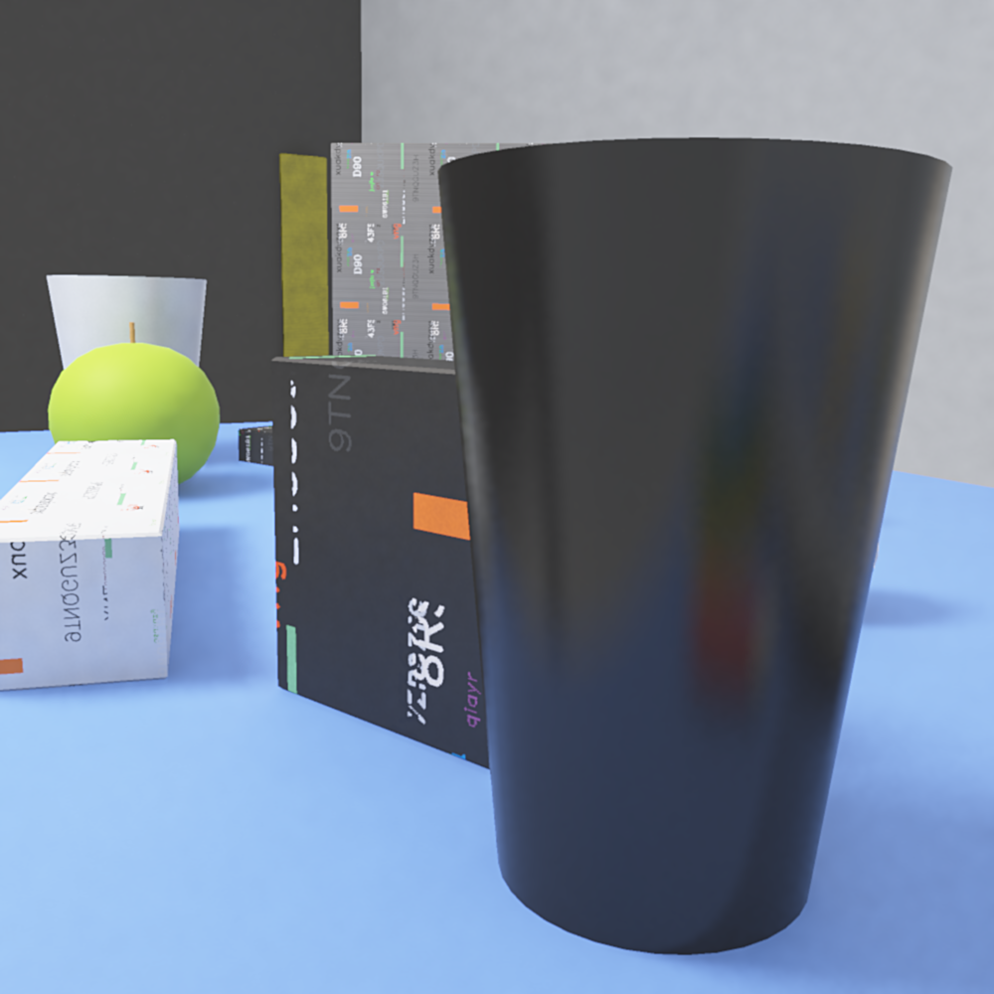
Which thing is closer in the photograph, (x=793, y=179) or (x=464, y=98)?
(x=793, y=179)

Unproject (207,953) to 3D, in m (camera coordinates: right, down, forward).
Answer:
(-0.043, 0.067, 0.152)

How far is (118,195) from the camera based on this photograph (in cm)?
301.0

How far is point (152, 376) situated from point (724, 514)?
1.313ft

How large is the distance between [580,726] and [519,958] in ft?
0.120

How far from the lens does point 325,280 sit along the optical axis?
359.3 centimetres

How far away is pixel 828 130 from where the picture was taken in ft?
8.942

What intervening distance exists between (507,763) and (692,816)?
0.100 feet

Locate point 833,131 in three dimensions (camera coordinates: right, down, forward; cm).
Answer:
(88.9, -96.6, 271.8)

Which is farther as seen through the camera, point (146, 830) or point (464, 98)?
point (464, 98)

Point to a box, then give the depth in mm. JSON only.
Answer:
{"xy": [89, 566], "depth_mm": 251}

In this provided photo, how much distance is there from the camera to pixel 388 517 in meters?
0.223

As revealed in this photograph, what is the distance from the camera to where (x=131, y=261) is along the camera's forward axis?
3070 mm

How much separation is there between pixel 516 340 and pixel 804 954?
3.97 inches

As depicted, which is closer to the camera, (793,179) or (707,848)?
(793,179)

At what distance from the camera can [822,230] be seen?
0.126 m

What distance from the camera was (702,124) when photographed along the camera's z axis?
9.640 feet

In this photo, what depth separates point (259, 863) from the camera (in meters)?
0.176
